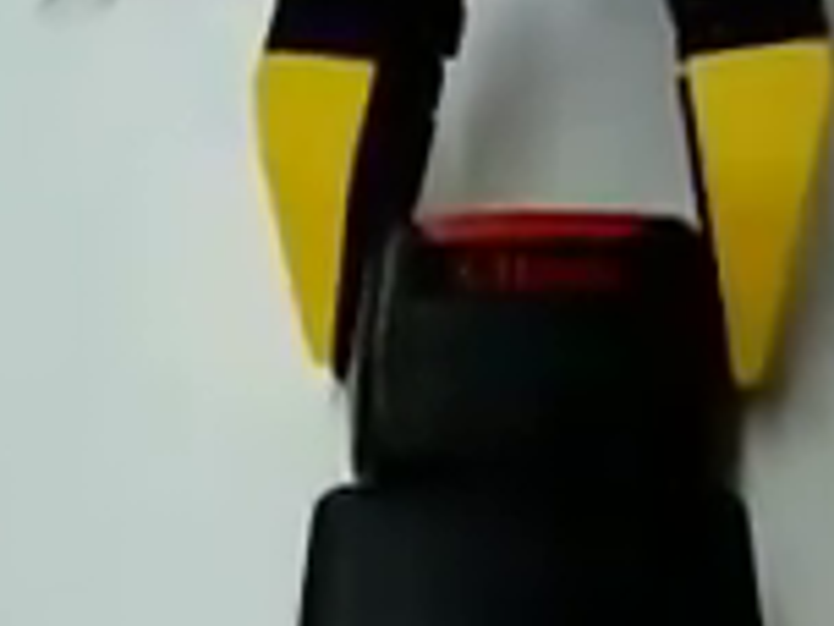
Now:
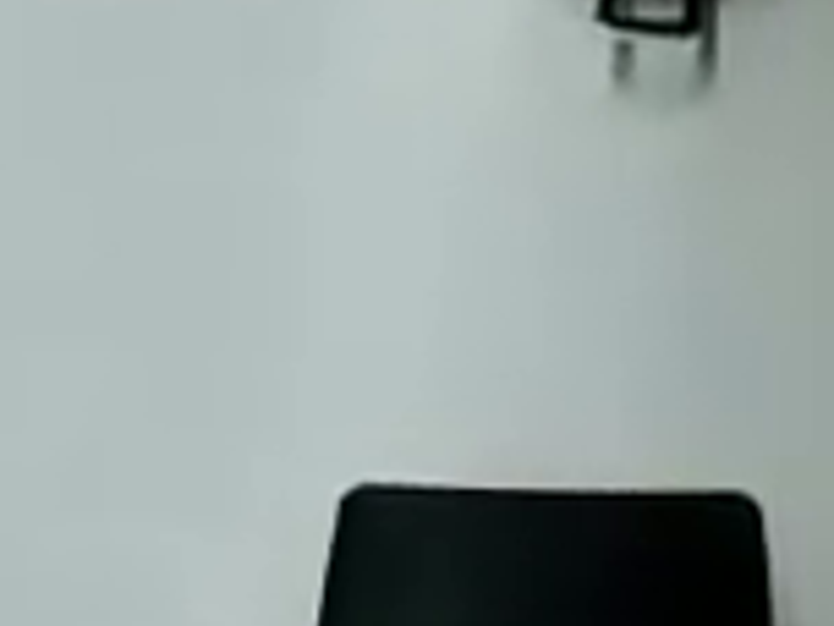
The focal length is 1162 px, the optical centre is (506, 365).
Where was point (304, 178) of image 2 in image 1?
out of view
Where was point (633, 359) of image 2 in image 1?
out of view
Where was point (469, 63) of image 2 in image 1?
out of view
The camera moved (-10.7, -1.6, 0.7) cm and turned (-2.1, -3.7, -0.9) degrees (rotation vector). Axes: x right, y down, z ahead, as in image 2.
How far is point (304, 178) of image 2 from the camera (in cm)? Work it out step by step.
Same point in image 1: out of view, so can't triangulate
Depth ≈ 22.5 cm
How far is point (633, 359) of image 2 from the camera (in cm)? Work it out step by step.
Same point in image 1: out of view, so can't triangulate
Depth ≈ 19.1 cm
